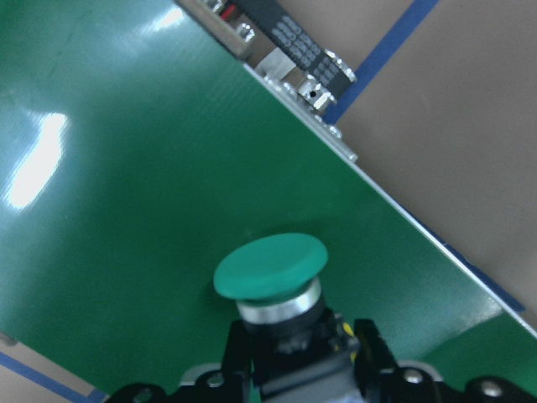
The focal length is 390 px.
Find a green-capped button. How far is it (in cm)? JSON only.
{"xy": [273, 266], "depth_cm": 13.6}
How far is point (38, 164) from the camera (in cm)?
14.3
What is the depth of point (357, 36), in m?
0.201
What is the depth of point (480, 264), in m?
0.250
